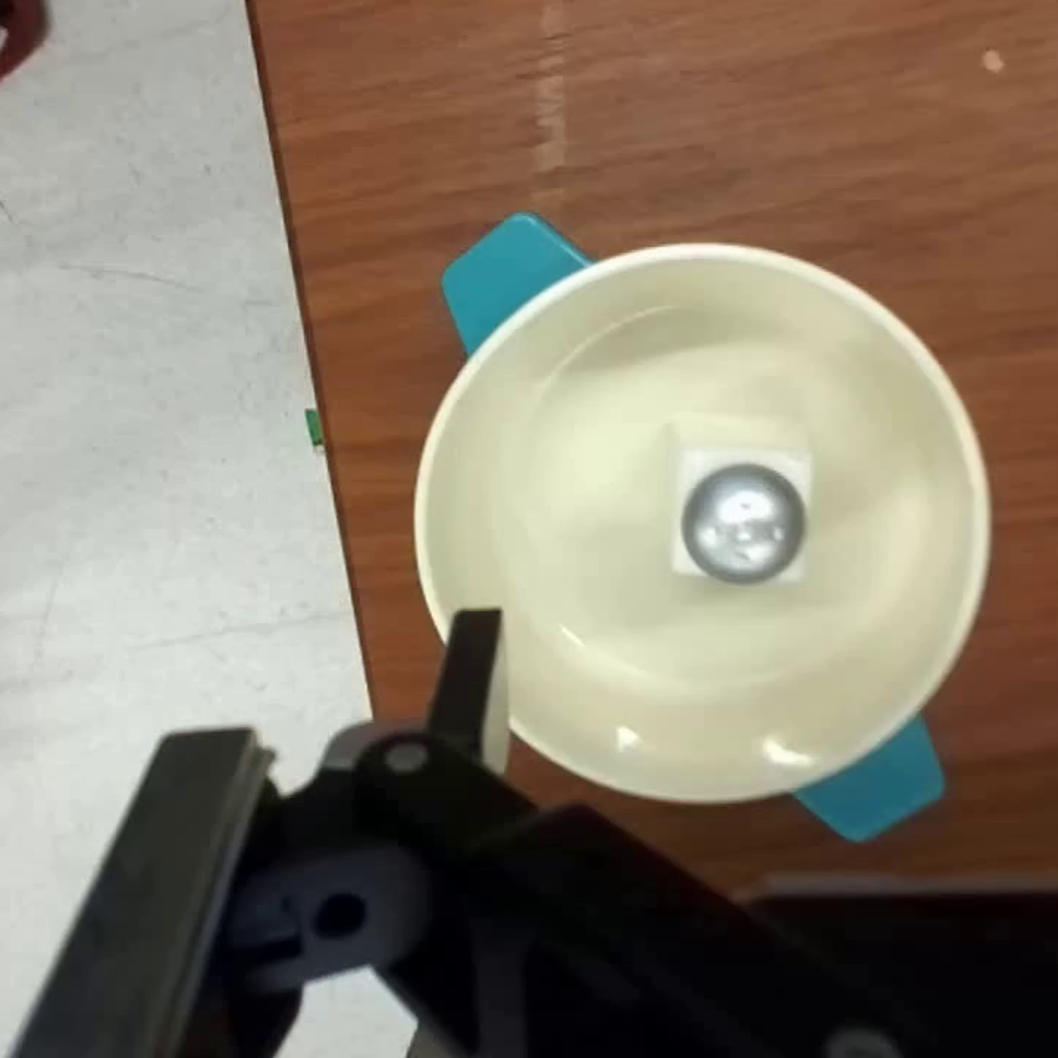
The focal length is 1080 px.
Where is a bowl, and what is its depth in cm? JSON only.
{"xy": [612, 632], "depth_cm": 29.7}
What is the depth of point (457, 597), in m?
0.262
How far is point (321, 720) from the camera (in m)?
1.123
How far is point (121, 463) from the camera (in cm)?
111.1
